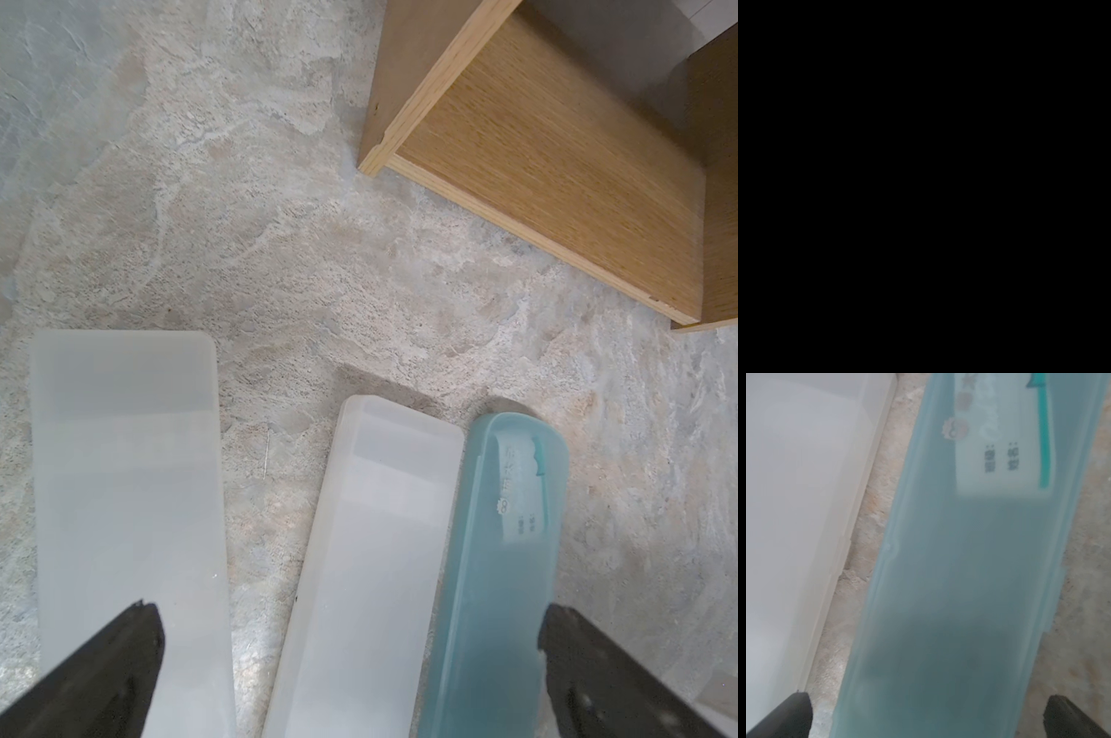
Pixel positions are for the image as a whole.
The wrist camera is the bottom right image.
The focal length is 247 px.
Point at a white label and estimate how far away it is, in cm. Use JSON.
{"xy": [1000, 418], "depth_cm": 11.1}
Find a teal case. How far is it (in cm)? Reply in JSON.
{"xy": [947, 579], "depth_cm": 11.1}
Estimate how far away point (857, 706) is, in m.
0.116
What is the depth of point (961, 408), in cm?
11.5
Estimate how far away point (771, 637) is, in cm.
12.4
